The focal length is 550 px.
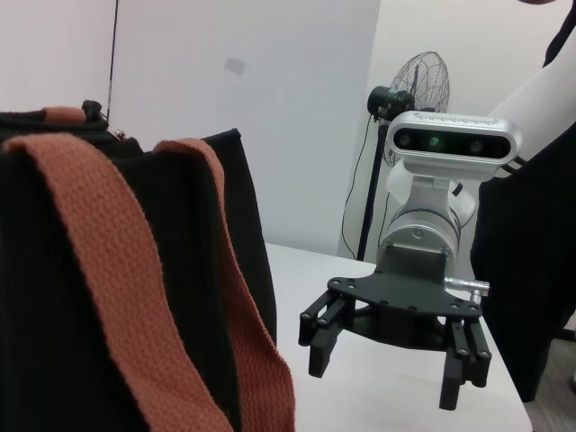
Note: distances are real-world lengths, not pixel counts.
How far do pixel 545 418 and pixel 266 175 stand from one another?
1305 mm

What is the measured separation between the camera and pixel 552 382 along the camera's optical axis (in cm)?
187.6

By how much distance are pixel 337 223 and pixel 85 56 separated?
463 mm

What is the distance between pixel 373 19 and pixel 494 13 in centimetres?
153.6

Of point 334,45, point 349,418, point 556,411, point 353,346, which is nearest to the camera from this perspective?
point 349,418

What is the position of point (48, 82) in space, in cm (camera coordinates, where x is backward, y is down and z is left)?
(-75.4, -18.6, 31.8)

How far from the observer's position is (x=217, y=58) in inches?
33.97

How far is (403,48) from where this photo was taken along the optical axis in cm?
216.7

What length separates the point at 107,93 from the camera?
0.917 m

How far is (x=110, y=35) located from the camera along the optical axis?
89.0 cm

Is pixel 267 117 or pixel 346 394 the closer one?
pixel 346 394

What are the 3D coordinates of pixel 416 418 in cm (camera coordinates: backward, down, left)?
(-48.1, 17.4, -11.7)

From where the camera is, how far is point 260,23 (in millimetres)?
838

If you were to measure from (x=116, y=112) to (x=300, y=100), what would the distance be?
0.311 meters

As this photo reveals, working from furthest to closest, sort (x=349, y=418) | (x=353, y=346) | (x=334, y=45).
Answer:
(x=334, y=45), (x=353, y=346), (x=349, y=418)

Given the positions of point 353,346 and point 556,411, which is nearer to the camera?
point 353,346

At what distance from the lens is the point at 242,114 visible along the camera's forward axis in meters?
0.873

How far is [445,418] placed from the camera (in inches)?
19.16

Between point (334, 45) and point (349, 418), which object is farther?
point (334, 45)

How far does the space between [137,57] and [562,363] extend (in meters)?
1.891

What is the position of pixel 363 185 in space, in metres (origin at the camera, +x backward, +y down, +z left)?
(-2.268, -0.136, -0.336)

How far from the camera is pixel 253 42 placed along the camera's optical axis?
2.776 feet
